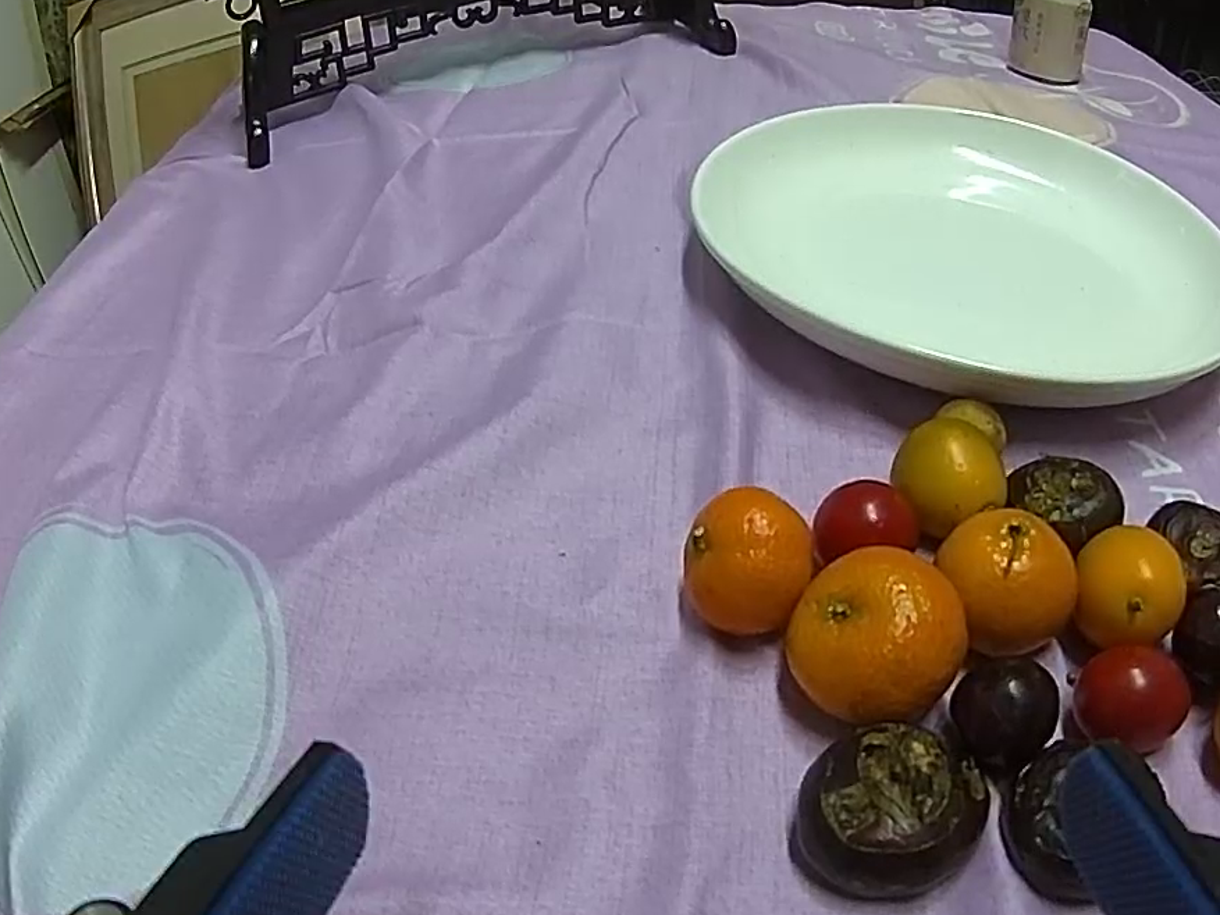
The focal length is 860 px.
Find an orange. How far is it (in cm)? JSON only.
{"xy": [877, 633], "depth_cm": 19.6}
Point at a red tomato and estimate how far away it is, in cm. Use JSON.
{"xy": [1131, 697], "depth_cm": 19.2}
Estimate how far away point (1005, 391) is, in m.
0.273
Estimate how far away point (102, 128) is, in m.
1.118
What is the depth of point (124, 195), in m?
0.477
